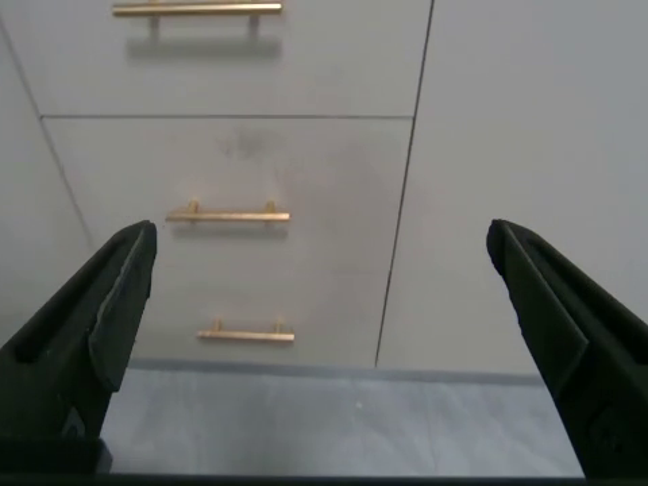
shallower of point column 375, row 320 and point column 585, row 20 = point column 585, row 20
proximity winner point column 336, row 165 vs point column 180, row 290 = point column 336, row 165
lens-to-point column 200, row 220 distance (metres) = 0.53
